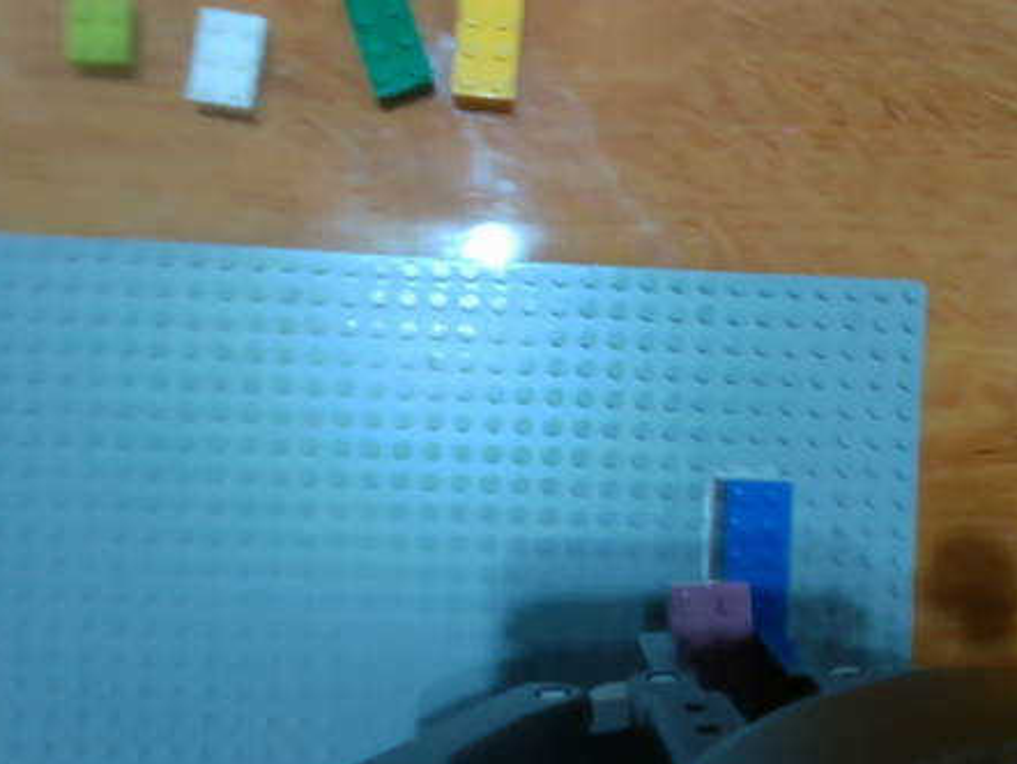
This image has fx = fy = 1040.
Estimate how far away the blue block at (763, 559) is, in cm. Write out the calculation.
Real size ≈ 1.7 cm
Edge pixels: (721, 558), (790, 560)
Size in pixels = √((790 − 721)² + (560 − 558)²) = 69 px
Depth = focal length × real size / size in pixels = 1040 × 1.7 / 69 = 25.6 cm
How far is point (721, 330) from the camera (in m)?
0.280
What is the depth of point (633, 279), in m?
0.279
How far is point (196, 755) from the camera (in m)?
0.269
